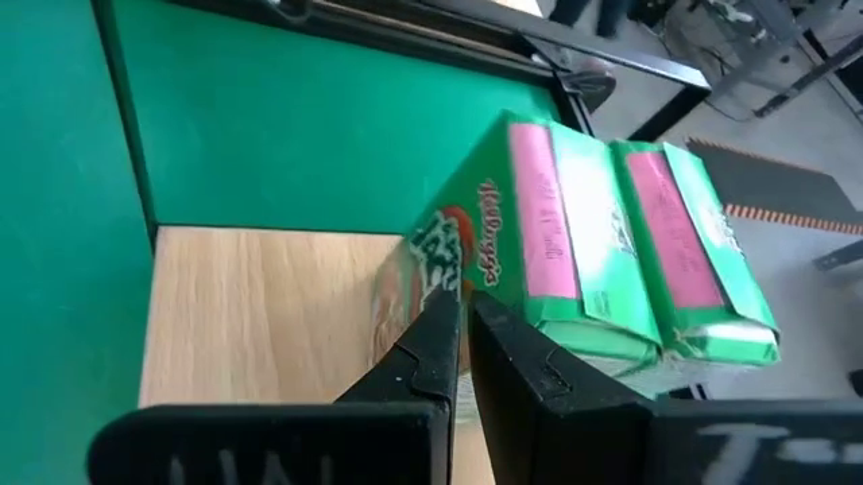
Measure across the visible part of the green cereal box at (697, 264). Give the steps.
True span ≈ 7.1 cm
Opposite edges: (685, 152), (710, 376)
Apparent span = sqrt((710 - 685)^2 + (376 - 152)^2) = 225 px
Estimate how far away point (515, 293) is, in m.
0.103
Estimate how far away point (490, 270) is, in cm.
11.5
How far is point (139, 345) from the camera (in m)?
0.207
